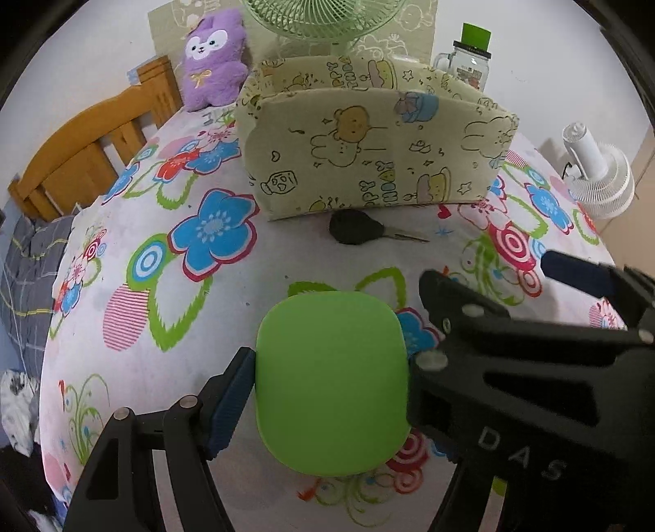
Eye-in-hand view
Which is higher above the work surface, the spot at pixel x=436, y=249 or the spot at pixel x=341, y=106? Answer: The spot at pixel x=341, y=106 is higher.
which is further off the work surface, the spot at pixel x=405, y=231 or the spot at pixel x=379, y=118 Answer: It's the spot at pixel x=379, y=118.
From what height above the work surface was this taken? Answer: It's 14.0 cm up.
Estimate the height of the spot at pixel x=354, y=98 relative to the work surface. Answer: Its height is 9.5 cm.
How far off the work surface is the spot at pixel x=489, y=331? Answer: Its height is 8.5 cm.
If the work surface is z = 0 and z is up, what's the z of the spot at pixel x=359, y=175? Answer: Its height is 3.8 cm.
